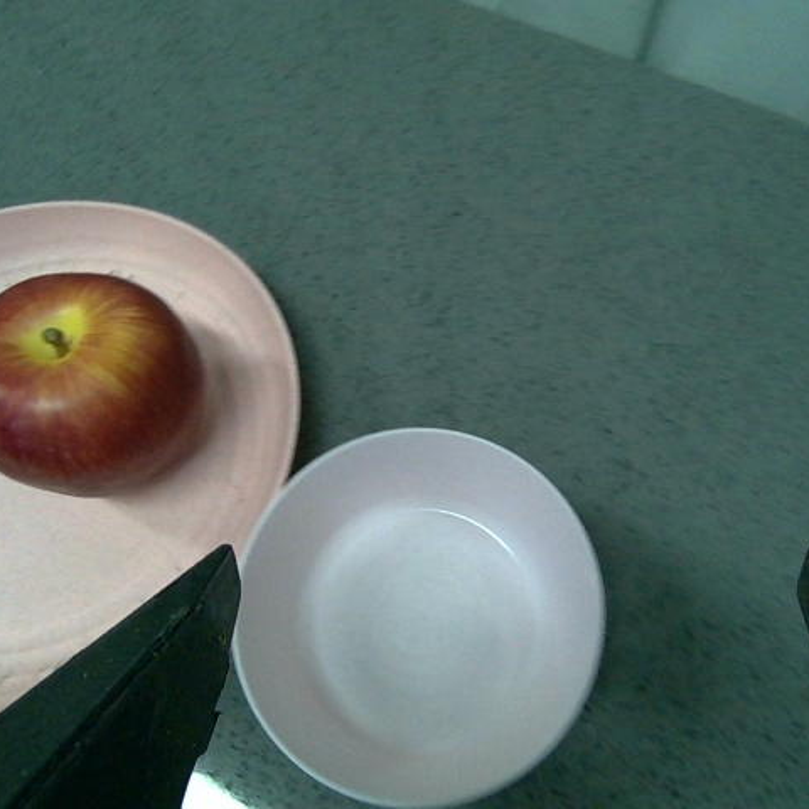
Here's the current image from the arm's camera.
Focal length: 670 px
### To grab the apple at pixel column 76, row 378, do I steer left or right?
Looks like left.

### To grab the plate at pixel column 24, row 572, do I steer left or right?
Looks like left.

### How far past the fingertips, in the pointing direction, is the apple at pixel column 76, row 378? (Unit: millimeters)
Around 111 mm to go.

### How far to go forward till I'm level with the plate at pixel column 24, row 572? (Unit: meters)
Estimated 0.117 m.

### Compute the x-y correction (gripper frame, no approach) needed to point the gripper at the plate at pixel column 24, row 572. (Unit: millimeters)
It's 174 mm left and 114 mm down in the gripper's frame.

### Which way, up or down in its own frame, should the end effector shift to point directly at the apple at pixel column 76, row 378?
In the gripper's own frame, pointing straight at the apple at pixel column 76, row 378 requires the gripper to move down.

